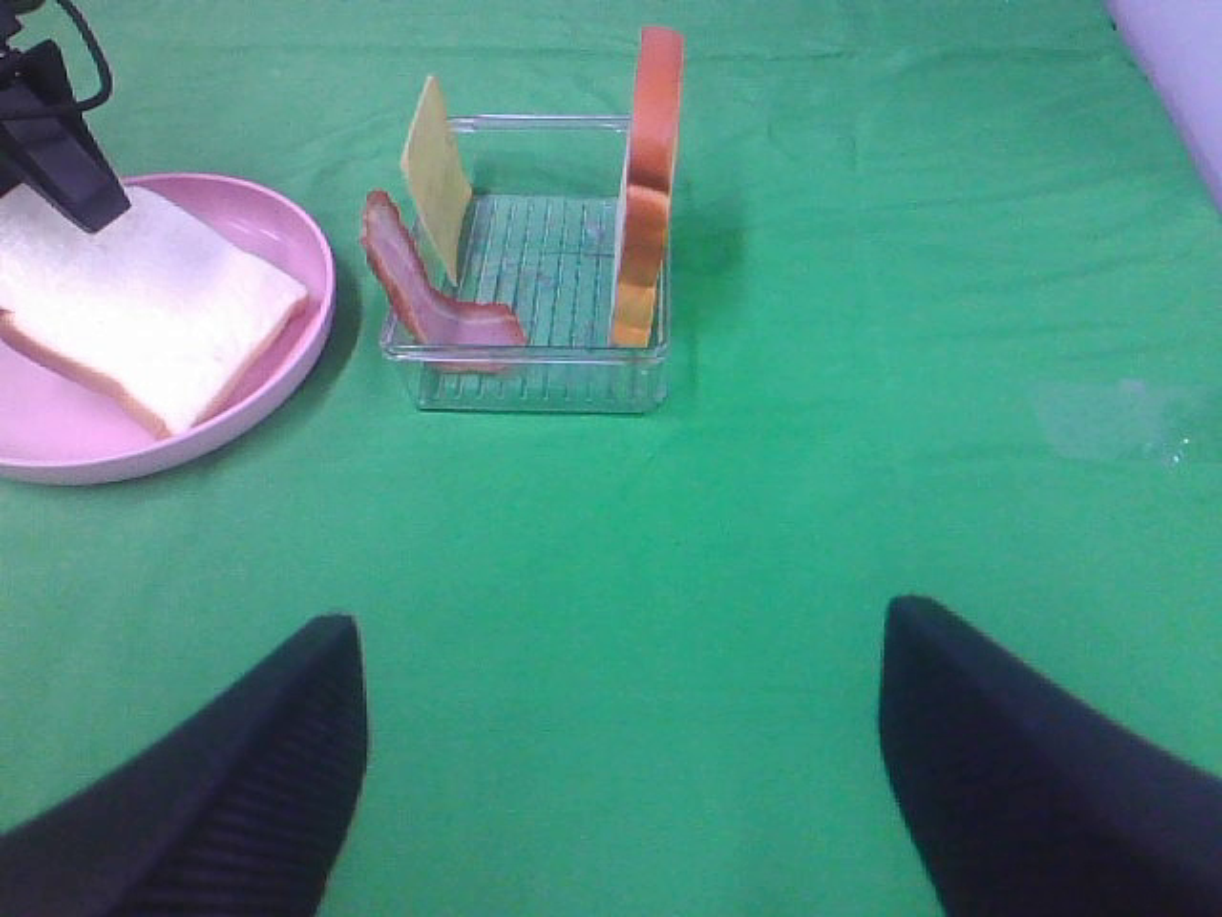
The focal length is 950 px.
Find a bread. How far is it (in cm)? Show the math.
Location: (149, 310)
Endpoints: (74, 378), (179, 207)
Apparent size = sqrt((179 - 74)^2 + (378 - 207)^2) = 201 px
Physical size: about 10.7 cm
Depth = focal length * physical size / apparent size = 950 * 10.7 / 201 = 50.6 cm
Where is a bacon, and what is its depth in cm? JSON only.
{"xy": [434, 316], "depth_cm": 48.9}
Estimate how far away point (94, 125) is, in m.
0.639
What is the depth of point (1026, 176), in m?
0.591
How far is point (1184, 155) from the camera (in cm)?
60.1
